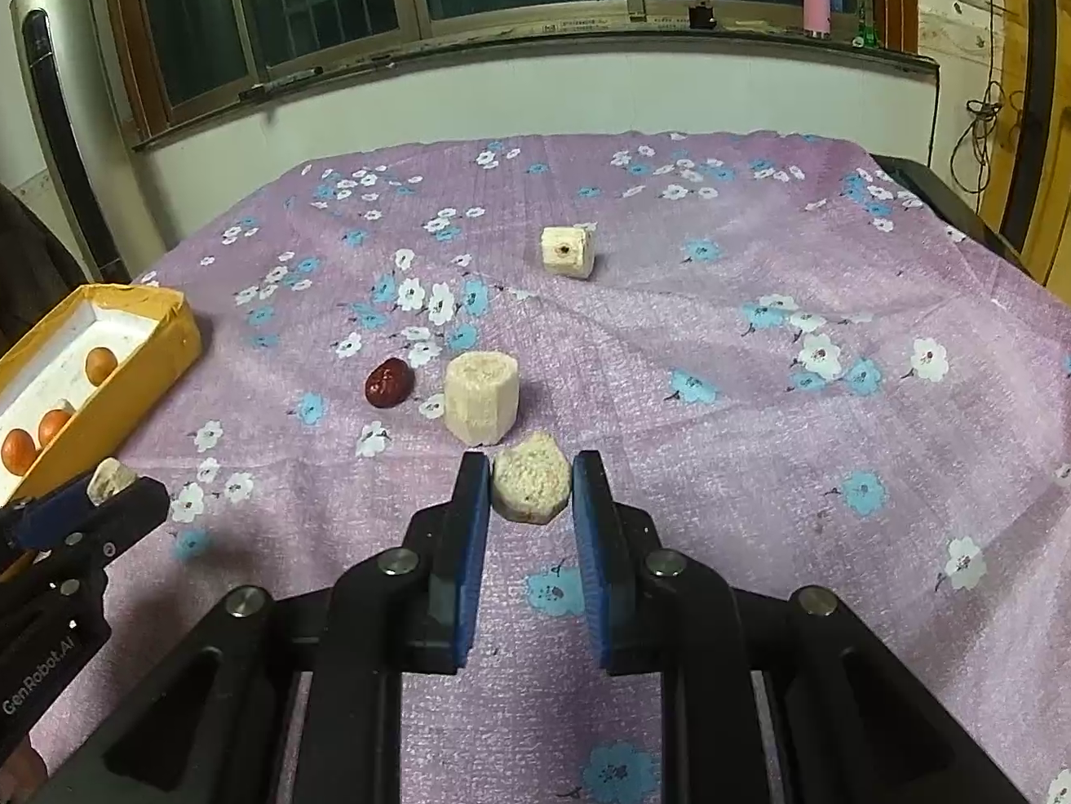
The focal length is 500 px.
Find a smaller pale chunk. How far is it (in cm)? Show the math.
Pixel: (529, 477)
Endpoints: (531, 434), (531, 524)
Apparent span = 524 - 434 = 90 px
Real span ≈ 2.2 cm
Depth = focal length × real span / apparent span = 500 × 2.2 / 90 = 12.2 cm
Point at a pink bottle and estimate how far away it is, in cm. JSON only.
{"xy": [817, 0], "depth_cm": 78.0}
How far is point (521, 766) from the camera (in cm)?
10.8
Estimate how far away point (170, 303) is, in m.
0.311
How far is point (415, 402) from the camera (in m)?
0.240
